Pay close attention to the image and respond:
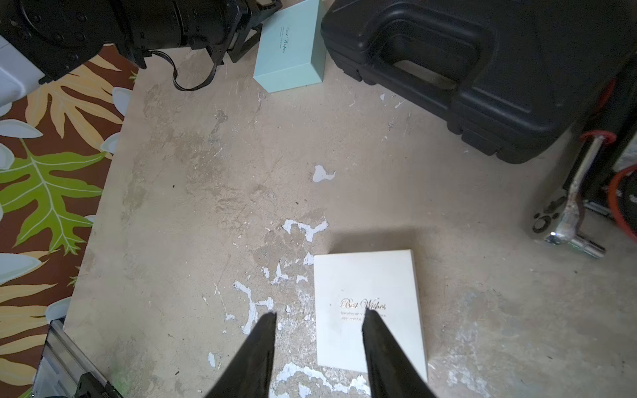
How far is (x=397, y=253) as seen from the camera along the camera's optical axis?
7.54 inches

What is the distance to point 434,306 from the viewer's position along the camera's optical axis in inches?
8.01

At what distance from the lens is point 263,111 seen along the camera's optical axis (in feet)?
1.12

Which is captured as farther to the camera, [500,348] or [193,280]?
[193,280]

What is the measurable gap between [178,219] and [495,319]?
43.7 cm

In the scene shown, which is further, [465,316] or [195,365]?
[195,365]

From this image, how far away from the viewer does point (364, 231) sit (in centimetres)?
24.4

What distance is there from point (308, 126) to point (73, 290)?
2.288 feet

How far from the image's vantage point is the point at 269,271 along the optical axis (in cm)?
28.7

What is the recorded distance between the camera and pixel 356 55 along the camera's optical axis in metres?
0.23

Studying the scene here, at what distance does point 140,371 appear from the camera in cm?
36.0

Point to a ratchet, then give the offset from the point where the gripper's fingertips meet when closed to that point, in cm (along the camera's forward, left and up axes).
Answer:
(572, 196), offset (6.5, -18.2, 5.1)

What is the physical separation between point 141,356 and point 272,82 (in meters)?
0.46

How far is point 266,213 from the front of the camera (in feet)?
1.00

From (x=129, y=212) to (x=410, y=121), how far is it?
544mm

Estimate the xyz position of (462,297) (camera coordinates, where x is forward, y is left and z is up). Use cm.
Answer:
(19.6, -12.8, -8.1)

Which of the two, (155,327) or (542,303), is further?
(155,327)

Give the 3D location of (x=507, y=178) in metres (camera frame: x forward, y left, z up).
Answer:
(0.197, -0.168, 0.016)
